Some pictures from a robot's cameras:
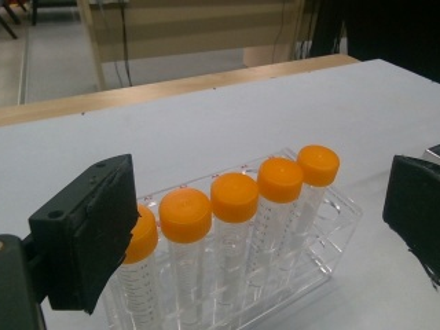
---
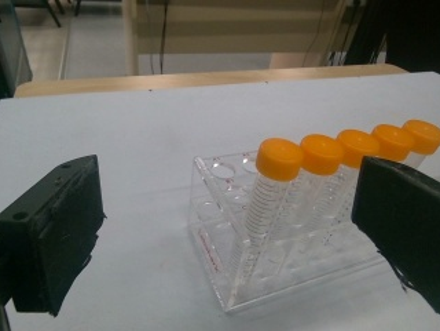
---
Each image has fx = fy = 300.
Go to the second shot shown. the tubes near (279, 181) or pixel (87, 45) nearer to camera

Looks like the tubes near (279, 181).

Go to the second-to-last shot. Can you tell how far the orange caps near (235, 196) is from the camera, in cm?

Somewhere near 12.3 centimeters.

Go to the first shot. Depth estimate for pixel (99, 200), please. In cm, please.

I'd estimate 7.2 centimeters.

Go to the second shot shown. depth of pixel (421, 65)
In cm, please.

Around 133.9 centimeters.

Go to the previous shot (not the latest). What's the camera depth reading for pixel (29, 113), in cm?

The depth is 44.4 centimeters.

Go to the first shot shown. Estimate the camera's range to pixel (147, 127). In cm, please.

Around 38.8 centimeters.

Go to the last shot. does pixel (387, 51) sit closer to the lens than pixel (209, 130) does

no

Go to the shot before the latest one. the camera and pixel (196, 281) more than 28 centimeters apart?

no

